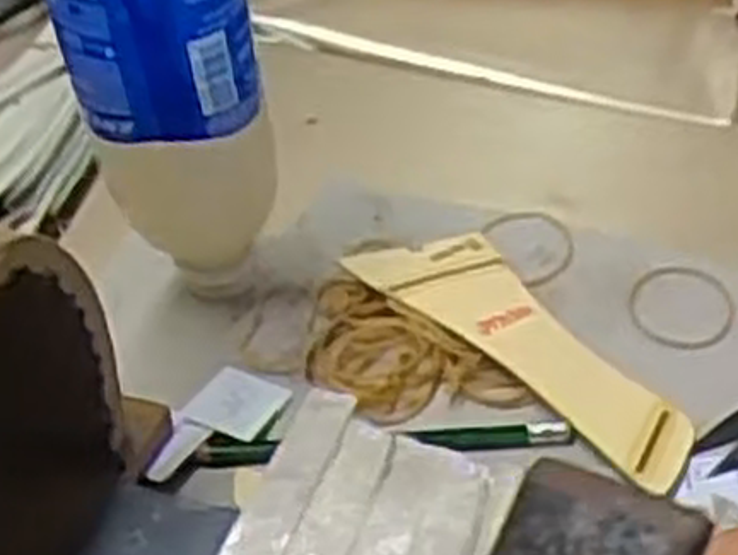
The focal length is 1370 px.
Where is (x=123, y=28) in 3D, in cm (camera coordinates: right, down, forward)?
(-7.7, -7.8, 44.9)

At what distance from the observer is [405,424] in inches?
20.15

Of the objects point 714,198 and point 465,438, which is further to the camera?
point 714,198

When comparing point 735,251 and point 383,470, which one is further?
point 735,251

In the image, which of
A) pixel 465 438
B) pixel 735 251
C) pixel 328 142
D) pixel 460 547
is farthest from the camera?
pixel 328 142

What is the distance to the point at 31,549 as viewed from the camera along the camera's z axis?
0.48 metres

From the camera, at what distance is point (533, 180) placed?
60.6 centimetres

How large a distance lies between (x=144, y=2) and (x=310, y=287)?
0.16 m

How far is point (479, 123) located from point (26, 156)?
0.670ft

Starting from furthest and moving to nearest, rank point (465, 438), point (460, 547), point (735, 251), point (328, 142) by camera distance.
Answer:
point (328, 142) > point (735, 251) > point (465, 438) > point (460, 547)

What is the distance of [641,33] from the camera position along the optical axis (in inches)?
27.88

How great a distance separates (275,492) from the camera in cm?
43.5

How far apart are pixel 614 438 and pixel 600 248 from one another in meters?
0.10

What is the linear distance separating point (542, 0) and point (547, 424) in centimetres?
31.4

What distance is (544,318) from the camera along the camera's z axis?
542 millimetres

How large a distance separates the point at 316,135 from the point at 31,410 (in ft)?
0.73

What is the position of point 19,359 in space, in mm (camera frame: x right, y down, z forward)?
(-115, 28, 470)

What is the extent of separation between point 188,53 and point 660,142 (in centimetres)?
25.7

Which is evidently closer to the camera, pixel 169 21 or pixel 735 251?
pixel 169 21

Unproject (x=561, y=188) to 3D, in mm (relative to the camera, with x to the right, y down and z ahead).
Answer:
(85, -39, 600)

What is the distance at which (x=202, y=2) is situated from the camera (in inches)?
17.70

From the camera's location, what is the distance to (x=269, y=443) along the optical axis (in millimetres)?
499

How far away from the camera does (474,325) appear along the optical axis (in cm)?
52.9
